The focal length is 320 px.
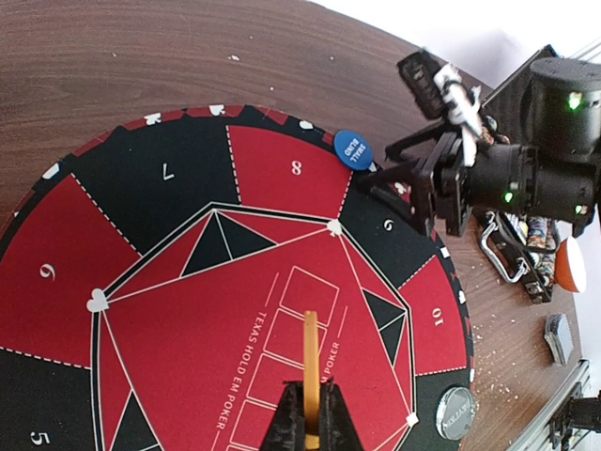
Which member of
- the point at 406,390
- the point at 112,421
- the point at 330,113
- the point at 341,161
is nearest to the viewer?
the point at 112,421

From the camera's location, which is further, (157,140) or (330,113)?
(330,113)

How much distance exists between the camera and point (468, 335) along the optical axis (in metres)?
0.33

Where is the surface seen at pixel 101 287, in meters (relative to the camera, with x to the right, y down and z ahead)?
(-0.141, 0.035, 0.181)

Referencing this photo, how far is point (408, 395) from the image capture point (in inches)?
10.49

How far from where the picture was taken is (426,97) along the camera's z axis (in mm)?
208

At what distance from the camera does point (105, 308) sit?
178 mm

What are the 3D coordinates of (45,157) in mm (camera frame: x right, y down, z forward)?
(-206, -61, 182)

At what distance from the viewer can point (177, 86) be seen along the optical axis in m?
0.25

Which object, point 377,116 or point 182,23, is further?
point 377,116

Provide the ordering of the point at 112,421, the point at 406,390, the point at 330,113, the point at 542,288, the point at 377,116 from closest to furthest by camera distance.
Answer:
the point at 112,421 < the point at 406,390 < the point at 330,113 < the point at 377,116 < the point at 542,288

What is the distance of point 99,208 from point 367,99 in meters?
0.33

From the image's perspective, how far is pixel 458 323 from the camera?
1.066 feet

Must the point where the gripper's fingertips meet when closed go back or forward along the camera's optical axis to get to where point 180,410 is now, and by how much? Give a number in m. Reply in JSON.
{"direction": "forward", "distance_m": 0.087}

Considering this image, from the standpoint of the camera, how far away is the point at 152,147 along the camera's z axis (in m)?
0.23

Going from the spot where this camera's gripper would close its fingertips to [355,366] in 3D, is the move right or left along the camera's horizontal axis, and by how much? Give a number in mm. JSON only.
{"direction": "right", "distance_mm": 38}

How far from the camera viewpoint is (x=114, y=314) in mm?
180

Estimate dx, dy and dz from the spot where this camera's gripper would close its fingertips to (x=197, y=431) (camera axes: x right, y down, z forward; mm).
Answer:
(-78, 83, 86)

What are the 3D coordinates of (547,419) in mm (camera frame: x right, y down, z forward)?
(425, 328, 385)

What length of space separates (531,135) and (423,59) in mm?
96

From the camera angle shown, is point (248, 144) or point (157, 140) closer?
point (157, 140)

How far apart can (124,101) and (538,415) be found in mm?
702

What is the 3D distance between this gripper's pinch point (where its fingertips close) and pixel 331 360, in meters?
0.16

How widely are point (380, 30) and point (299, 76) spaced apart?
10.43 inches

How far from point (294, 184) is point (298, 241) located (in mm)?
53

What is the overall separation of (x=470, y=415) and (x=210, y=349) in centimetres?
29.5

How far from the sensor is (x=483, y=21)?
18.01 inches
